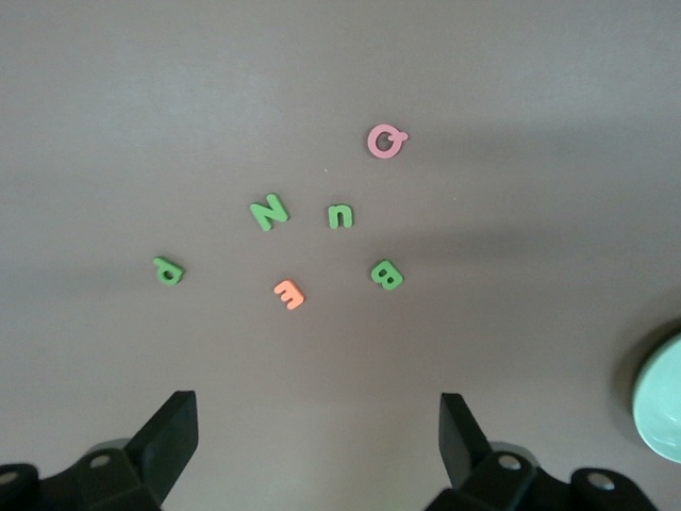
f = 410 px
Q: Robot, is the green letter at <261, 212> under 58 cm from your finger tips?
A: yes
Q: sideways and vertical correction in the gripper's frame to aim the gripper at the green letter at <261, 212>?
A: 7.6 cm left; 8.8 cm up
